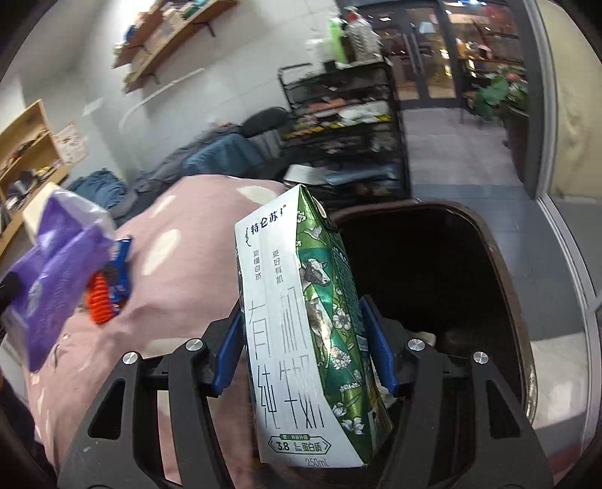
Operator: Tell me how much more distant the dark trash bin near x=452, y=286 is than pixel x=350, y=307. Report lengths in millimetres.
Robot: 186mm farther.
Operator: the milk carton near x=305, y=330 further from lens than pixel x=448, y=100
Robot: no
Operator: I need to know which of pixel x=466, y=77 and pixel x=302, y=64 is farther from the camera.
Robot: Pixel x=466, y=77 sits farther back.
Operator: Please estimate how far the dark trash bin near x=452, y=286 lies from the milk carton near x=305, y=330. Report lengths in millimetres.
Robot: They're about 285mm apart.
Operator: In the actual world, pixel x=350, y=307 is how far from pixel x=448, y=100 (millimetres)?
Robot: Looks like 4340mm.
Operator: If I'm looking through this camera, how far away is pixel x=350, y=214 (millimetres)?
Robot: Its depth is about 289mm.
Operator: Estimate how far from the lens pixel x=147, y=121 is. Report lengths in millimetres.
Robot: Around 1536mm.
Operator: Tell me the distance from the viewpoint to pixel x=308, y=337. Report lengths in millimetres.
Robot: About 79mm.
